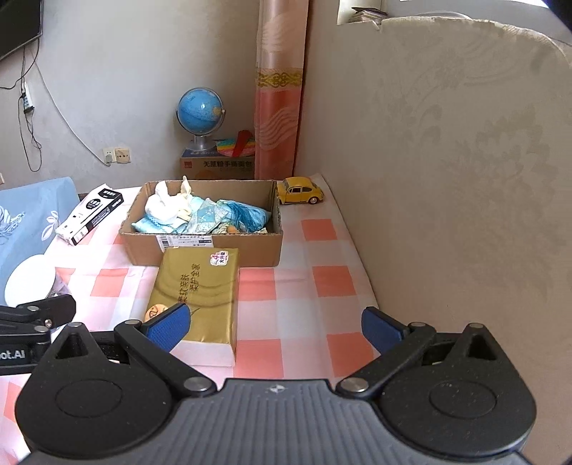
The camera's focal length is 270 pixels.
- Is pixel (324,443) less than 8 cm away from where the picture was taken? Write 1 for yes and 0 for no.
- 1
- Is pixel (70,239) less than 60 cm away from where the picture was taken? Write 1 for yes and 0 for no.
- 1
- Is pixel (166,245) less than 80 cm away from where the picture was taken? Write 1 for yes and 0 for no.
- 1
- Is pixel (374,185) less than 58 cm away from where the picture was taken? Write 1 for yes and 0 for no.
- 1
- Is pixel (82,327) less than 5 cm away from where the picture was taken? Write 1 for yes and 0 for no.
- 0
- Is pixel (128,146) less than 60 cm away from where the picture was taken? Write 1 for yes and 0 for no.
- 0
